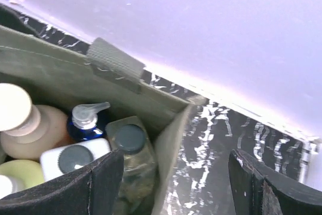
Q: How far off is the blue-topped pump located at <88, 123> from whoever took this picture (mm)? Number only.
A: 278
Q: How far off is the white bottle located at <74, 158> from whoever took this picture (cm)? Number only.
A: 25.1
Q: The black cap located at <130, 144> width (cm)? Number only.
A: 3.6
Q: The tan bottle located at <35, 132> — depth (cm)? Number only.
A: 26.9
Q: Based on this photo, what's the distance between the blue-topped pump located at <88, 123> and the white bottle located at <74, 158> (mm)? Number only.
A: 47
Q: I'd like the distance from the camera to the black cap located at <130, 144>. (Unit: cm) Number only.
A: 27.9
